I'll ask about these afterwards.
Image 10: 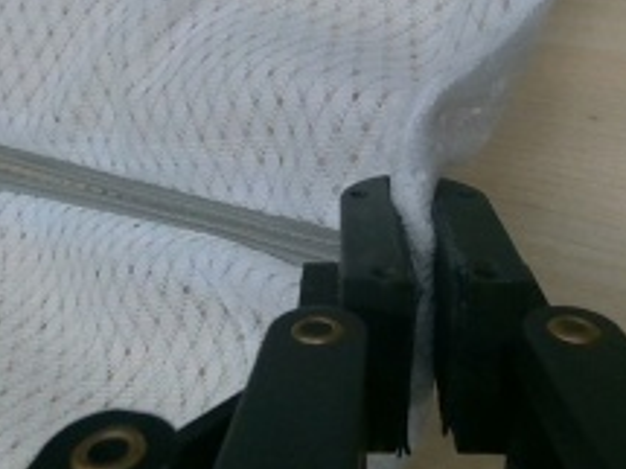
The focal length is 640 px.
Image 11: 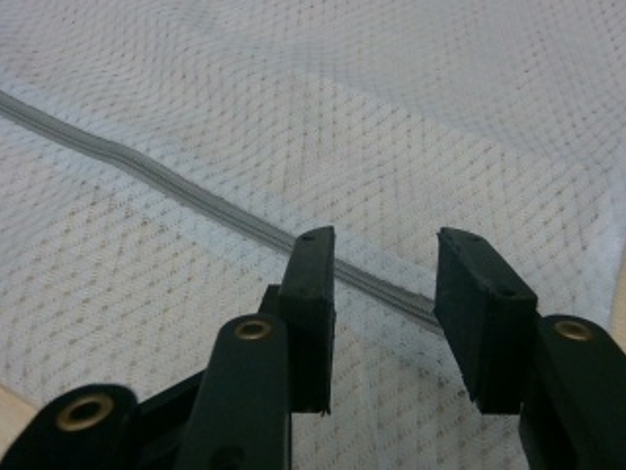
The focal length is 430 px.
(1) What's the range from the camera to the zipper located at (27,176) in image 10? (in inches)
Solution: 7.6 in
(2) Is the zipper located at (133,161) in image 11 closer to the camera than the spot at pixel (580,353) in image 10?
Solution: no
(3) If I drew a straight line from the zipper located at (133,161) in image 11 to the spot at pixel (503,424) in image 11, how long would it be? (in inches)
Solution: 6.5 in
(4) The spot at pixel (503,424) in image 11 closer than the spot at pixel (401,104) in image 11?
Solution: yes
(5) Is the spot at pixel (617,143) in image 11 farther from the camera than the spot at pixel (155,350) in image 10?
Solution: yes
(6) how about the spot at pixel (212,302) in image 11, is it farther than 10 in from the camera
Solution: no
